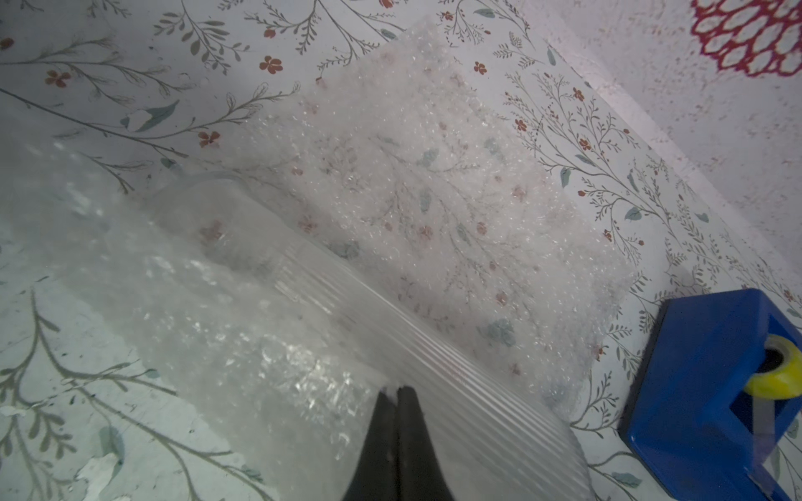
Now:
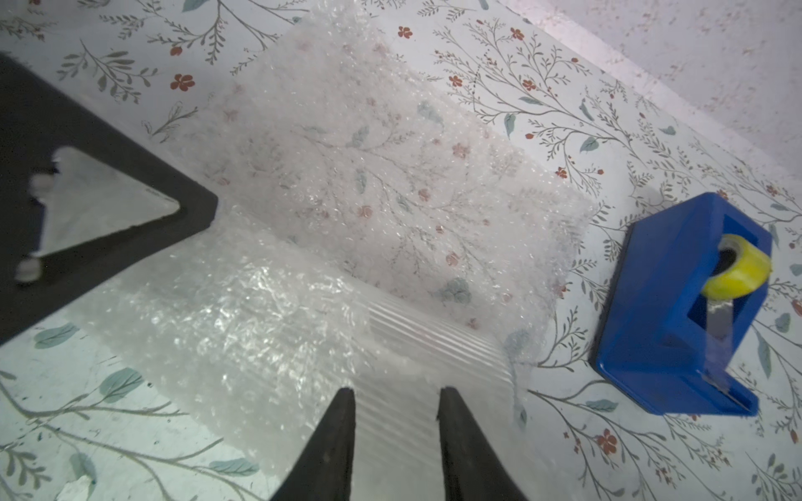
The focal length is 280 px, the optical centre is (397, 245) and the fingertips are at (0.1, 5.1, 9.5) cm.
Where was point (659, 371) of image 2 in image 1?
[699, 459]
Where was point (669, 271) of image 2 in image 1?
[711, 357]
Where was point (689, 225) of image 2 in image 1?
[734, 316]
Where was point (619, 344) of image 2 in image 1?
[653, 420]
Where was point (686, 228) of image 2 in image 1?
[731, 319]
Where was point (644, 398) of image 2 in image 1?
[668, 480]
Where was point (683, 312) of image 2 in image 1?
[725, 403]
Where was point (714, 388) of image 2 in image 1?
[758, 489]
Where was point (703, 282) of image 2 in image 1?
[747, 378]
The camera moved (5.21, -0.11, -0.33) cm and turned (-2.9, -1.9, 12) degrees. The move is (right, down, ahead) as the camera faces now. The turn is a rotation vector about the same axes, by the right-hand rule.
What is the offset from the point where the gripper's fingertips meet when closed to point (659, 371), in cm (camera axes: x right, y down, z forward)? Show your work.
In image 1: (699, 459)
Lens distortion: small
With the camera's turn undone = (699, 459) rotated by (2.9, 1.9, -12) degrees = (747, 377)
Parallax in x = 747 - 659 = 88 px
Pixels from centre = 747 - 397 = 350 px
Depth = (focal length * move right - pixels from centre * move ahead) / parallax = (280 * 5.21 - 350 * (-0.33)) / 88 = (1458.8 - (-115.5)) / 88 = 1574.3 / 88 = 17.9 cm
Right of the camera ≈ 16.8 cm
Down from the camera ≈ 7.6 cm
From the fingertips = (right, down, depth) - fingertips = (16.8, 7.6, 17.9) - (0.1, 5.1, 9.5) = (16.7, 2.5, 8.4) cm
Between the fingers? no
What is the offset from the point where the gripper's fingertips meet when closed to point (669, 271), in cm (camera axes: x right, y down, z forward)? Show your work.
In image 1: (711, 357)
Lens distortion: small
With the camera's turn undone = (711, 357) rotated by (2.9, 1.9, -12) degrees = (744, 275)
Parallax in x = 744 - 669 = 75 px
Pixels from centre = 744 - 397 = 347 px
Depth = (focal length * move right - pixels from centre * move ahead) / parallax = (280 * 5.21 - 347 * (-0.33)) / 75 = (1458.8 - (-114.51)) / 75 = 1573.31 / 75 = 21.0 cm
Right of the camera ≈ 20.4 cm
Down from the camera ≈ 1.8 cm
From the fingertips = (right, down, depth) - fingertips = (20.4, 1.8, 21.0) - (0.1, 5.1, 9.5) = (20.3, -3.3, 11.5) cm
Between the fingers? no
